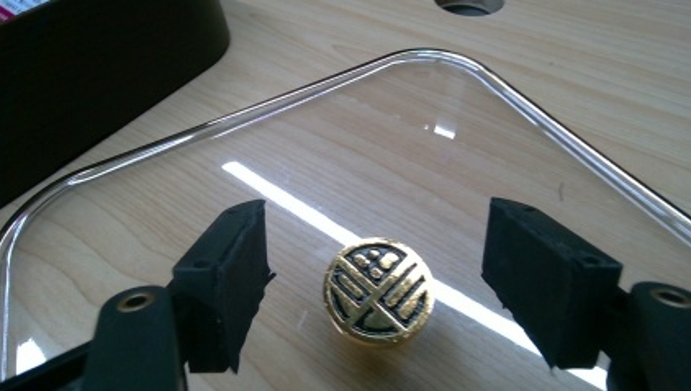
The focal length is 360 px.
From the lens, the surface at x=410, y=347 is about 12.2cm away.
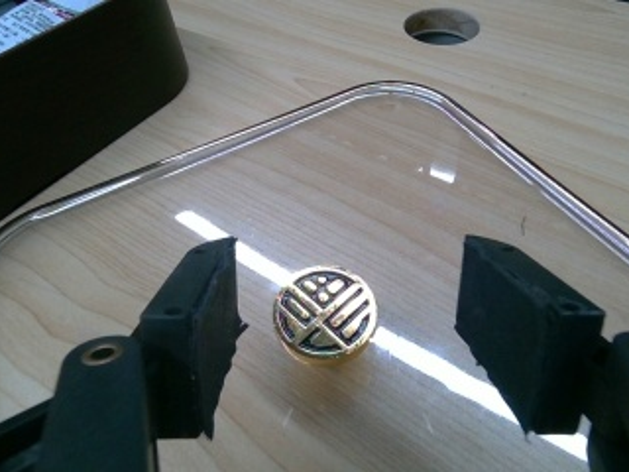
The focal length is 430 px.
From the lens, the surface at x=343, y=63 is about 26.9cm away.
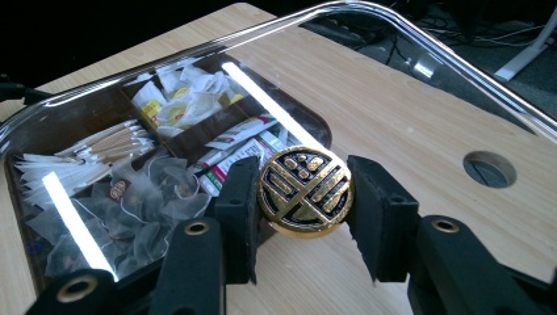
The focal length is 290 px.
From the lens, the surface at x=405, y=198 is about 7.2cm away.
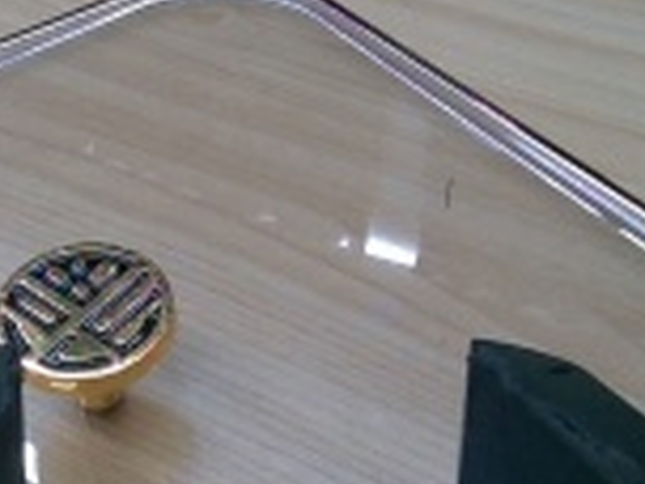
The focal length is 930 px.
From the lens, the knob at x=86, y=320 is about 15.8cm away.
